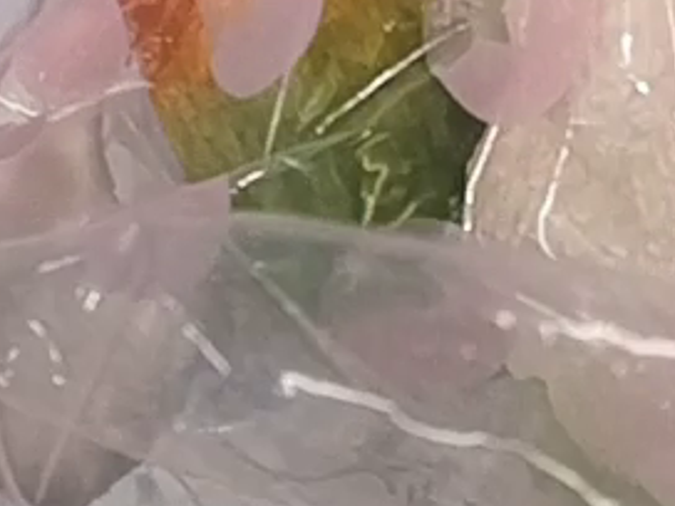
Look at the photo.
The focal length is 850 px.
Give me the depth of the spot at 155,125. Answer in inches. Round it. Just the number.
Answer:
6
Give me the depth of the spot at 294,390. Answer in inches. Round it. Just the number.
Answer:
7
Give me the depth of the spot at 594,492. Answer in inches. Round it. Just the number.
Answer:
6
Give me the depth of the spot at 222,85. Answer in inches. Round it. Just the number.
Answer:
6
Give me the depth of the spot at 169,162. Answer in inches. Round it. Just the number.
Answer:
6
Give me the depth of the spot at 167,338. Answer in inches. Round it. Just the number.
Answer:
7
